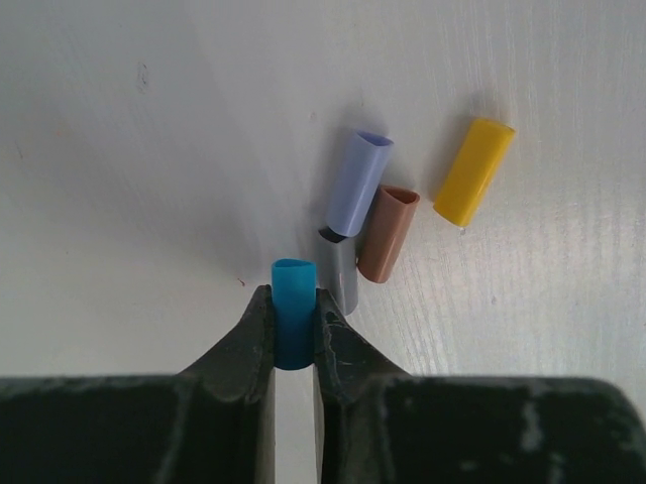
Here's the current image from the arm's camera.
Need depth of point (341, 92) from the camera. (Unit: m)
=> 0.121 m
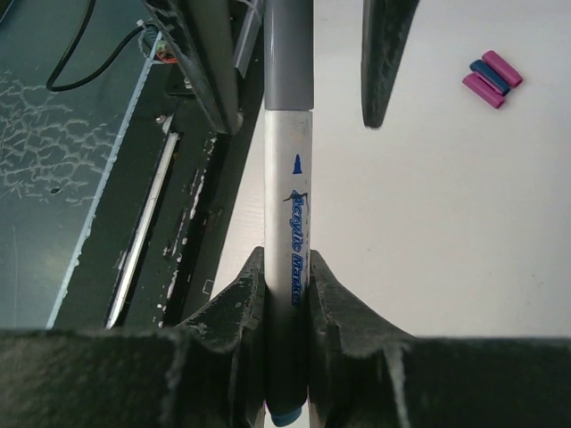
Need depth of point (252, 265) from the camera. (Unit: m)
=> 0.124 m
